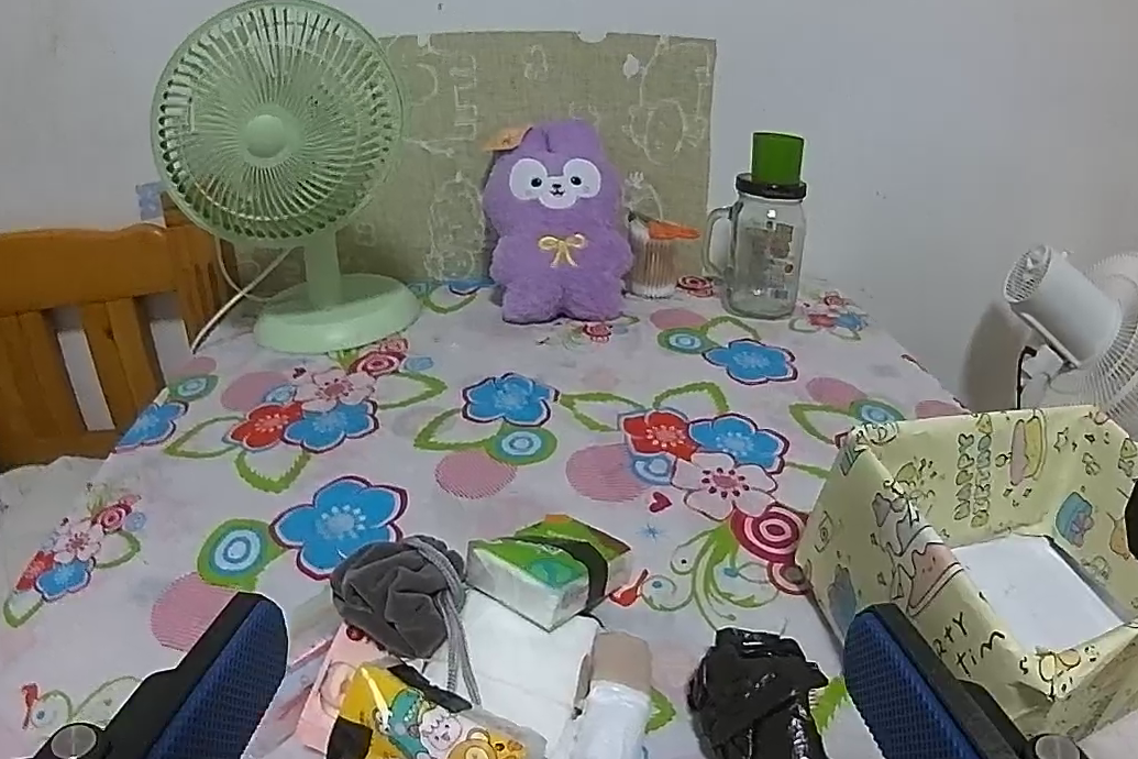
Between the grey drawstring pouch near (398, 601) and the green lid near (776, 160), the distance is 53.5 cm.
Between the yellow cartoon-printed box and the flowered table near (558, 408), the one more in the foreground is the yellow cartoon-printed box.
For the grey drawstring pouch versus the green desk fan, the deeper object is the green desk fan.
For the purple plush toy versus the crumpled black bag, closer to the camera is the crumpled black bag.
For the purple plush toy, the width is 13.7 cm.
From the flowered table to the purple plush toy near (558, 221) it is 21.5 cm.
